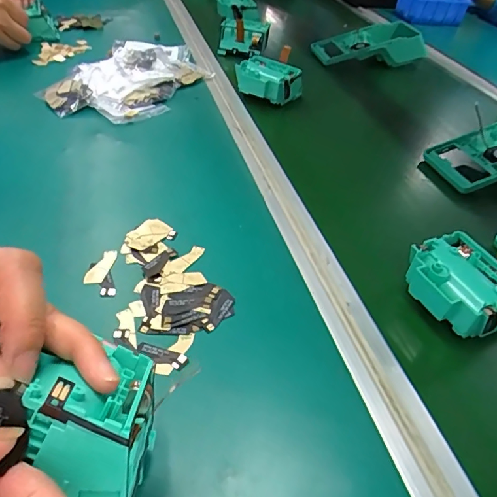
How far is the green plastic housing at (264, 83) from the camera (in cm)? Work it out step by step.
Edges: (235, 69), (302, 91)
True size ≈ 9.7 cm
Size in the image = √((302 - 235)² + (91 - 69)²) = 71 px
Focal length ≈ 430 px
Distance from the camera = focal length × true size / size in the image = 430 × 9.7 / 71 = 58.7 cm
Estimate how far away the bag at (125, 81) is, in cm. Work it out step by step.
Edges: (63, 116), (182, 45)
True size ≈ 19.1 cm
Size in the image = √((182 - 63)² + (116 - 45)²) = 139 px
Distance from the camera = focal length × true size / size in the image = 430 × 19.1 / 139 = 59.1 cm
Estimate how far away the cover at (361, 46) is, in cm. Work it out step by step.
Edges: (313, 54), (424, 40)
True size ≈ 19.6 cm
Size in the image = √((424 - 313)² + (54 - 40)²) = 112 px
Distance from the camera = focal length × true size / size in the image = 430 × 19.6 / 112 = 75.2 cm
